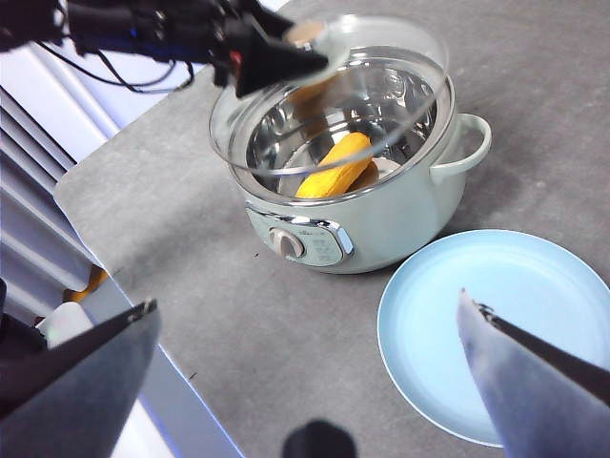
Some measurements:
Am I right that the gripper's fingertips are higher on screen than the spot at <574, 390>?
Yes.
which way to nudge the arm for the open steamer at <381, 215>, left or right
Right.
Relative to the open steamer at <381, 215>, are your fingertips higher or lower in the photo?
The fingertips are lower in the photo.
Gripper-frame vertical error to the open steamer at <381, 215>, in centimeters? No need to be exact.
You'd move 6 cm down.
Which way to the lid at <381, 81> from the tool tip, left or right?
Looks like right.
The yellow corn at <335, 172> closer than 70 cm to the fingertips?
Yes
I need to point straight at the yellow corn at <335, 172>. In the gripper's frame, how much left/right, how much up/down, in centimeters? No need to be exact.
Go 2 cm right and 4 cm down.
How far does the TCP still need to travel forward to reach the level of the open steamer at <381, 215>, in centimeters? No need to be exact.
25 cm or so.
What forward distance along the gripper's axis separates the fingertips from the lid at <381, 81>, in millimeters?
387 mm or so.
